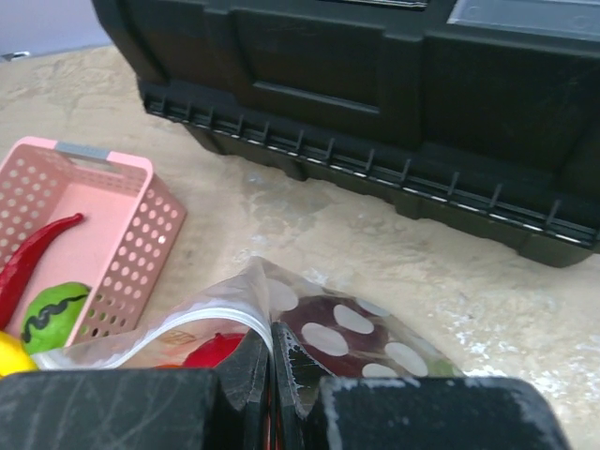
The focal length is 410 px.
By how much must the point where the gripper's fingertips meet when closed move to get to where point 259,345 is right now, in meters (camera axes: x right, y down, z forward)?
(-0.001, -0.005, -0.035)

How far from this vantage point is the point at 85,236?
0.47 metres

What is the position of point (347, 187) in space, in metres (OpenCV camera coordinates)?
(0.045, -0.036, 0.395)

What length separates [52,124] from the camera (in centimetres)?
57.2

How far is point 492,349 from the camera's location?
32.1cm

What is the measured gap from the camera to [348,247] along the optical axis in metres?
0.39

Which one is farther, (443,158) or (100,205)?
(100,205)

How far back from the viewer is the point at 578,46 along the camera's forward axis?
0.565ft

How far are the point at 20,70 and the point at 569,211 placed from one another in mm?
791

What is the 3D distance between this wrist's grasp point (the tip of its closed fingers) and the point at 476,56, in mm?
155

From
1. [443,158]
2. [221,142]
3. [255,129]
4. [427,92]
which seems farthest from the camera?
[221,142]

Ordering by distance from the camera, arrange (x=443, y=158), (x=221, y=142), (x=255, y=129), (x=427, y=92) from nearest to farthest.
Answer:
1. (x=427, y=92)
2. (x=443, y=158)
3. (x=255, y=129)
4. (x=221, y=142)

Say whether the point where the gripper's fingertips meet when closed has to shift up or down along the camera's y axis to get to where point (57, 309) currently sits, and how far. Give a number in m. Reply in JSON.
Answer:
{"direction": "down", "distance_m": 0.037}

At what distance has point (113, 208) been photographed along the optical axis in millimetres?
472

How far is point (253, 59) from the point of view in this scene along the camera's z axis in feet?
0.88

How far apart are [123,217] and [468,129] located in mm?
382

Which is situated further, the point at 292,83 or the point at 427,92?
the point at 292,83

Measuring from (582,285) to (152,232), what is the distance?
0.37 metres

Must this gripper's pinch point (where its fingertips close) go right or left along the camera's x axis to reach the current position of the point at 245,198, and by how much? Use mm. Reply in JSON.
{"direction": "left", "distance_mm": 49}

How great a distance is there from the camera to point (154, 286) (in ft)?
1.35

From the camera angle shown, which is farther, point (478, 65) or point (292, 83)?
point (292, 83)

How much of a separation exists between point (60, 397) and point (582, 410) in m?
0.36

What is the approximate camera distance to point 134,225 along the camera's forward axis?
0.36m

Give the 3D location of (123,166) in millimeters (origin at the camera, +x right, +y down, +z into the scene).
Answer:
(-176, -58, 394)

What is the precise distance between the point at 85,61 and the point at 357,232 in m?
0.52

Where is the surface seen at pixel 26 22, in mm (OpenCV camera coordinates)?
(-438, -324, 624)

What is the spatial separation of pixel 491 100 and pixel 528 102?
0.02m
